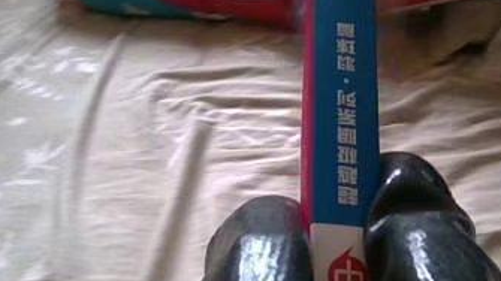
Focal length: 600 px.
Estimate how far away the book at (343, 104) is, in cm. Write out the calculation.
Actual span ≈ 1.2 cm
Edges: (304, 104), (377, 104)
Apparent span = 377 − 304 = 73 px
Depth = focal length × actual span ÷ apparent span = 600 × 1.2 ÷ 73 = 9.9 cm
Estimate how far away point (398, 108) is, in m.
0.747
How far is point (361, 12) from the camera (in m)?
0.100
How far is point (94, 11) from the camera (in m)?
1.041
